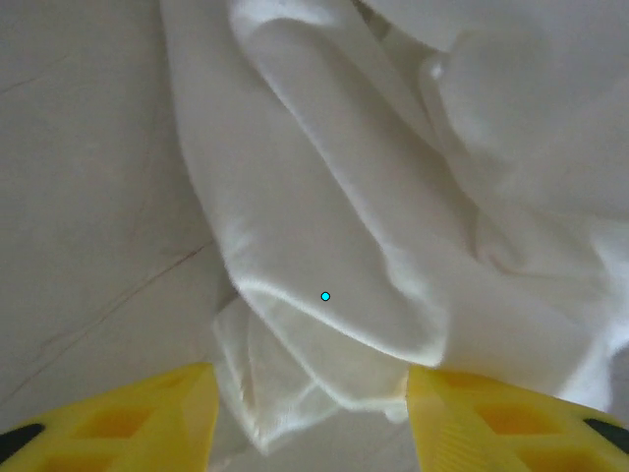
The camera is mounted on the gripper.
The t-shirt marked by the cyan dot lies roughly 2.3 centimetres from the fingertips.
